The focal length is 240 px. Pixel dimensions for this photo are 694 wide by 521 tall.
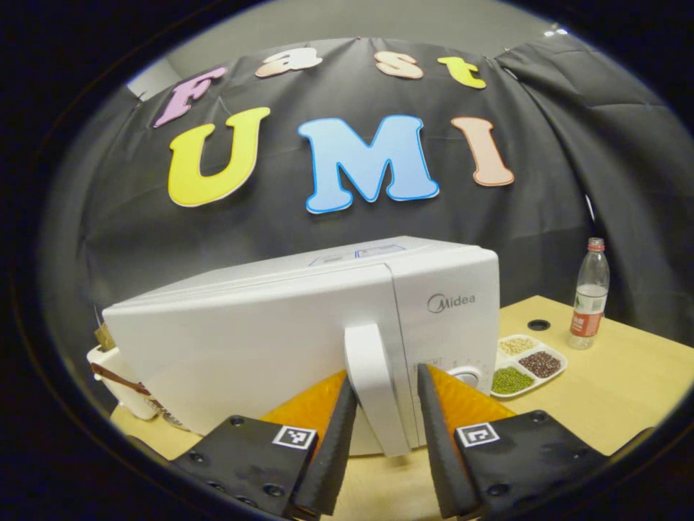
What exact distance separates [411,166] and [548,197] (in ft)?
1.77

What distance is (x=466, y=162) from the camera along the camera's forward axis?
57.8 centimetres

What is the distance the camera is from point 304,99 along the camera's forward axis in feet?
1.80

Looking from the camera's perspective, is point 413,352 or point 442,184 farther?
point 442,184

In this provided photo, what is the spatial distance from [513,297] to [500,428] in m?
0.68

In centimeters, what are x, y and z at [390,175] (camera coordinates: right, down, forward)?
(10.7, -25.3, 55.9)

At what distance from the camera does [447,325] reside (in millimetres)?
136

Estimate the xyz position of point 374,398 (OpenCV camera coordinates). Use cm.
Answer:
(1.2, 8.7, 10.7)

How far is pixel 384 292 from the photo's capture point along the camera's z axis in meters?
0.13

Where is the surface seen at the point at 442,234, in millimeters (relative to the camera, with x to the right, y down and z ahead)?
(246, -80, 564)

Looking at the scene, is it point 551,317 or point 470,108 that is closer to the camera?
point 551,317

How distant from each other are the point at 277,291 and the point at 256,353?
0.181 feet

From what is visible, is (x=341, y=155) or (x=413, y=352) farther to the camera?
(x=341, y=155)

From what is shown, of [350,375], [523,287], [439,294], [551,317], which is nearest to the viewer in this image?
[350,375]

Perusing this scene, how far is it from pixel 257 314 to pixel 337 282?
58 millimetres

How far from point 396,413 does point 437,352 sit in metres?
0.06

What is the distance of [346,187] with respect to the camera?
0.55 m

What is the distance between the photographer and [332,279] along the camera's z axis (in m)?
0.14

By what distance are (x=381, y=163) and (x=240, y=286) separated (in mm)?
532

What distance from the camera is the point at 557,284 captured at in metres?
0.56

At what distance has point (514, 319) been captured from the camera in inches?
17.78

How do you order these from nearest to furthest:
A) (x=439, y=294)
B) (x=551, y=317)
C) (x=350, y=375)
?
(x=350, y=375) < (x=439, y=294) < (x=551, y=317)

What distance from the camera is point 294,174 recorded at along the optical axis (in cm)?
55.0
